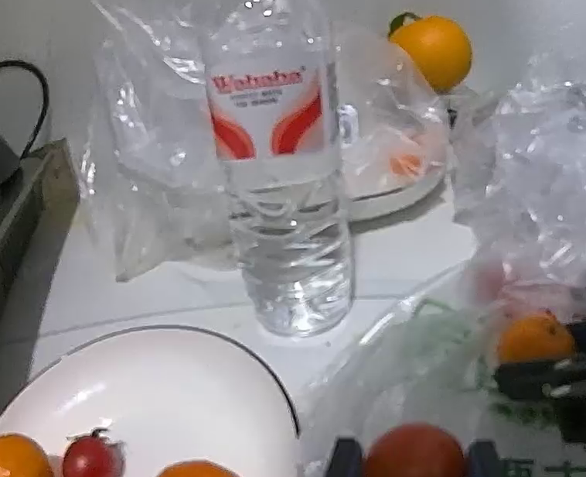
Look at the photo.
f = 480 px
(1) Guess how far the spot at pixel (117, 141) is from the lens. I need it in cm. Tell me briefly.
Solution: 30.4 cm, roughly.
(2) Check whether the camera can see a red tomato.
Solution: Yes
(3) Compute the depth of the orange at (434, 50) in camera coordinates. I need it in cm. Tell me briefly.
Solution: It's 45.7 cm away.
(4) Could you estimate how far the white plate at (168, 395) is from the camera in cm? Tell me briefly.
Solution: Its depth is about 22.9 cm.
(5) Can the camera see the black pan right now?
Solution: No
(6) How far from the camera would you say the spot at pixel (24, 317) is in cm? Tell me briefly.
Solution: 34.4 cm.
